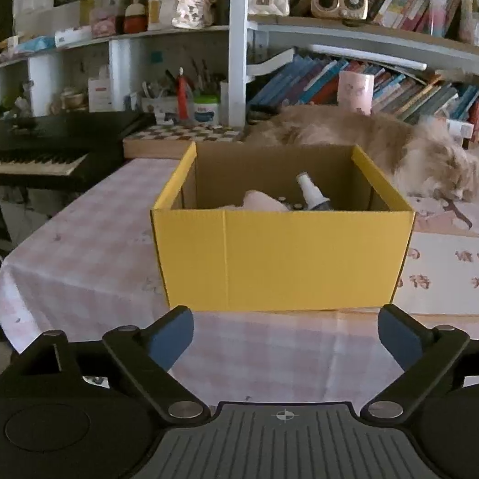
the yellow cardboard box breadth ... 23.5cm
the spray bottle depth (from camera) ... 42.8cm
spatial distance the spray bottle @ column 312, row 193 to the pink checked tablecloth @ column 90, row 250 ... 31.2cm
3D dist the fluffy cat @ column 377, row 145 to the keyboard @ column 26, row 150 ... 92.0cm
